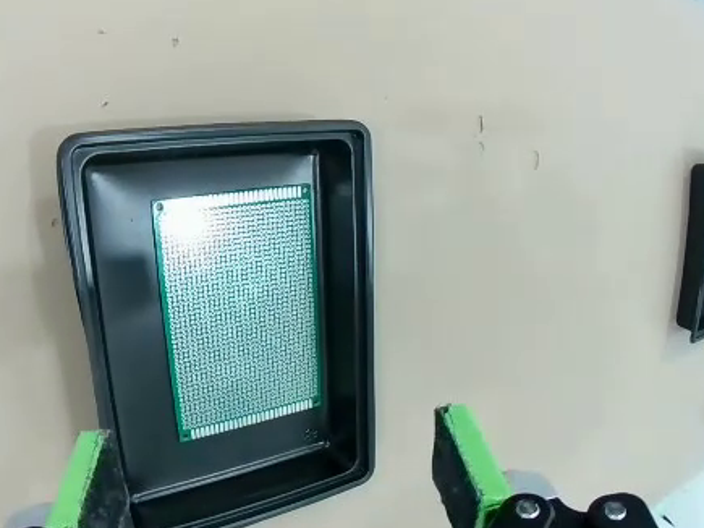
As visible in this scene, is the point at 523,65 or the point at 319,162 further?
the point at 523,65

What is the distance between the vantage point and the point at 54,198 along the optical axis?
0.710 feet

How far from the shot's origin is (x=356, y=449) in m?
0.300

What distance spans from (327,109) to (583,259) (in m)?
0.247

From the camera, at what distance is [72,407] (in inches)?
9.20

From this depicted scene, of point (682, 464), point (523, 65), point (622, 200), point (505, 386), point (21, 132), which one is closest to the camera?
point (21, 132)

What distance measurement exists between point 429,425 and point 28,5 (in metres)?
0.320

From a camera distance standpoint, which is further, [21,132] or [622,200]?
[622,200]

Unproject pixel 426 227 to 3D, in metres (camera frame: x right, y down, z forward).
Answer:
(0.042, -0.020, 0.329)

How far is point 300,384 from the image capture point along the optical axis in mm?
300

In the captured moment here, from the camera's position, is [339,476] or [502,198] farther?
[502,198]

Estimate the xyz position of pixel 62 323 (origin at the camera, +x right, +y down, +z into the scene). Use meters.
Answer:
(-0.122, 0.026, 0.226)

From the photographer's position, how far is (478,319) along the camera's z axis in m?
0.368

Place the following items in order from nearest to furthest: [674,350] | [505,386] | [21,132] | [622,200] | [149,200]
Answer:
1. [21,132]
2. [149,200]
3. [505,386]
4. [622,200]
5. [674,350]

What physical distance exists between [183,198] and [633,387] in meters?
0.463

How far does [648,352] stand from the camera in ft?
1.701

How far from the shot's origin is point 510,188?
364 millimetres

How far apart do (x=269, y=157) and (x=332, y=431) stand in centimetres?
15.3

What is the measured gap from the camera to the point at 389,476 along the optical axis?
350 mm

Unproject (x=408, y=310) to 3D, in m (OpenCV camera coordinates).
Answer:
(0.033, 0.026, 0.333)

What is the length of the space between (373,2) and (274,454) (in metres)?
0.244

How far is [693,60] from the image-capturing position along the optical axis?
1.637 ft

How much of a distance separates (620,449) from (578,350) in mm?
169
